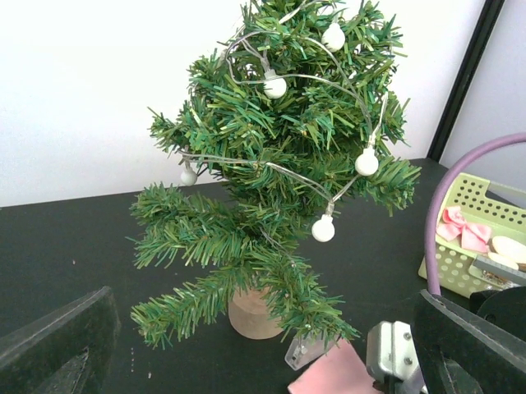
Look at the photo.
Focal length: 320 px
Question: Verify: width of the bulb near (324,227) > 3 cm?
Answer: Nope

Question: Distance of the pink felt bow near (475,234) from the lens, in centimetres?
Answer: 60.3 cm

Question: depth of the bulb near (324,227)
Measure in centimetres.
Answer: 21.7 cm

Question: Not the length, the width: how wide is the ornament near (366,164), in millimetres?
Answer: 15 mm

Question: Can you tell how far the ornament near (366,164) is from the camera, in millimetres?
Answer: 218 mm

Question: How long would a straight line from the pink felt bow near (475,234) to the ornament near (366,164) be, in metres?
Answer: 0.515 m

